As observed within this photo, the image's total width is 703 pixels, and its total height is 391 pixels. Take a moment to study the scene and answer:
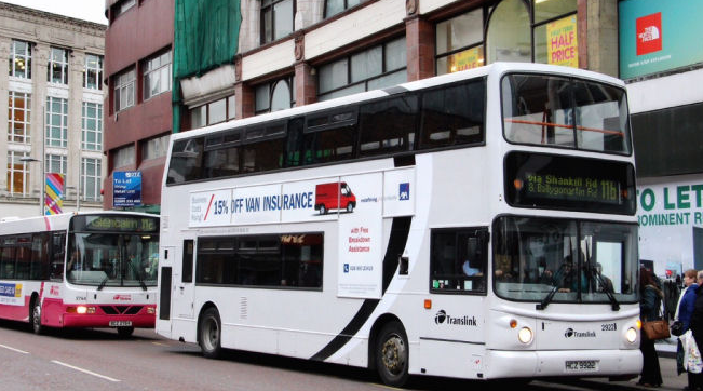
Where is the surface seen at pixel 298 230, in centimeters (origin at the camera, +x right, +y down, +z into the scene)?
(-89, 59, 1590)

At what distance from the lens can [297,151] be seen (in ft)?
52.9

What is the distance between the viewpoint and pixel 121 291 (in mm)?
22557

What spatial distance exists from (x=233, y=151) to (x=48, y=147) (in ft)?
192

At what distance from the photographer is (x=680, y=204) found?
17.5m

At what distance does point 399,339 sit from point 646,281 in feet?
12.2

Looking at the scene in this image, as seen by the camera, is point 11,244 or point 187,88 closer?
point 11,244

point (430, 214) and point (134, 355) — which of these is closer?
point (430, 214)

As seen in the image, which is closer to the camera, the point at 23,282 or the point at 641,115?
the point at 641,115

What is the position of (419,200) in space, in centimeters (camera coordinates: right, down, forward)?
(97, 7, 1349)

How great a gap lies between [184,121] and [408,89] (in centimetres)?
2546

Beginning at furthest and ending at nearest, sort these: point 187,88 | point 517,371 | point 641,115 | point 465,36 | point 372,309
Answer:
point 187,88, point 465,36, point 641,115, point 372,309, point 517,371

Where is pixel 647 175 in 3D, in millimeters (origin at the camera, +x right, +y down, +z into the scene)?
(5560, -374, 17889)

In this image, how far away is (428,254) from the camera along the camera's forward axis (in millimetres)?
13259

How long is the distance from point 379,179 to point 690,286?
15.3ft

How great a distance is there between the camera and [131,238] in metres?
23.0

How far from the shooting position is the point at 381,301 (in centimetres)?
1406

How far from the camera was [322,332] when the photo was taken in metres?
15.3

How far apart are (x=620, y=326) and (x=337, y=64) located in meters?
17.8

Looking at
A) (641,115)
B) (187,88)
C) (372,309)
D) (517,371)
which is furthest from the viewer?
(187,88)

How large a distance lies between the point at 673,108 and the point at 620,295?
5.75m

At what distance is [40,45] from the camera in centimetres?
7159

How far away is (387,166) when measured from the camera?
14145 millimetres
